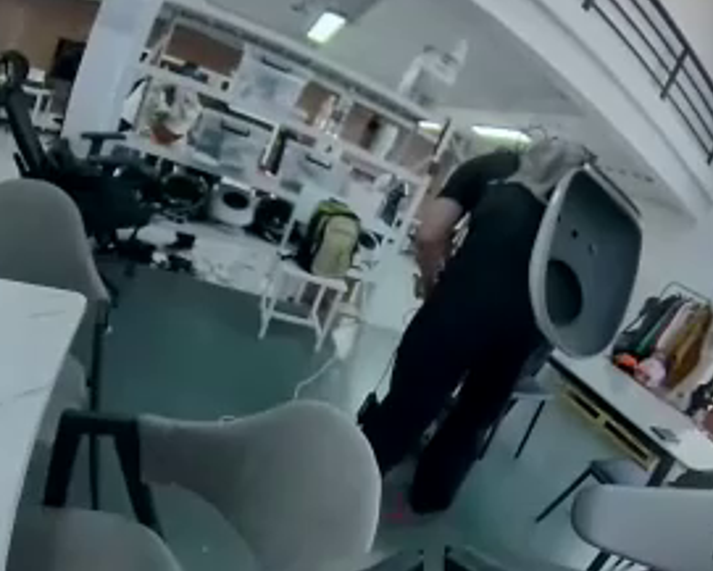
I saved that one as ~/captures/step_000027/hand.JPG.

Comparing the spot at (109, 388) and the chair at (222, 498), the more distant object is the spot at (109, 388).
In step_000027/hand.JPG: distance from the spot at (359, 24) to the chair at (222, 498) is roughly 439 centimeters
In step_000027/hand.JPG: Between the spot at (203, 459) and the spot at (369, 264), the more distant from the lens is the spot at (369, 264).
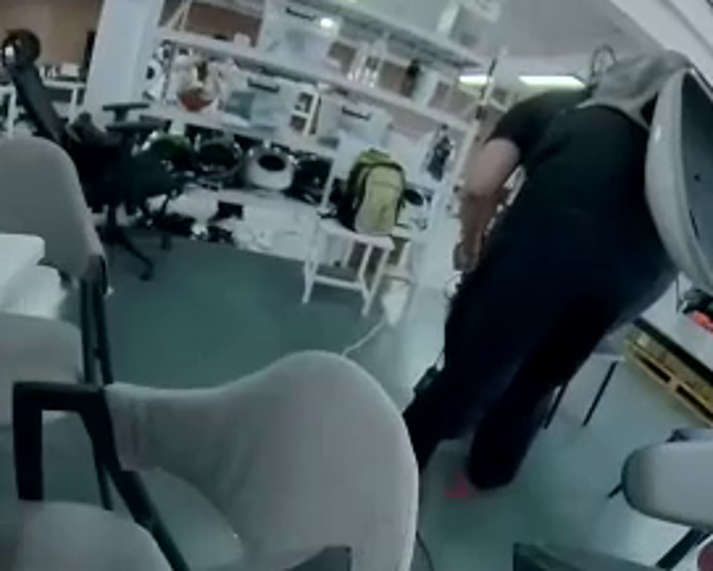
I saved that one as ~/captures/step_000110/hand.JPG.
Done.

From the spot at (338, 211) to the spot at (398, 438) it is 191 centimeters.
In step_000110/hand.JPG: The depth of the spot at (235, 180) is 254 centimeters.
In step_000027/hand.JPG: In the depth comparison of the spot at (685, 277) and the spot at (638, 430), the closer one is the spot at (638, 430).
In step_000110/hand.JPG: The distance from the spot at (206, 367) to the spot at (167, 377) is 15 centimeters.
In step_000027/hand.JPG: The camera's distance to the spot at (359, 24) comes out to 380 centimeters.
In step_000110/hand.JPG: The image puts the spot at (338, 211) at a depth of 210 centimeters.
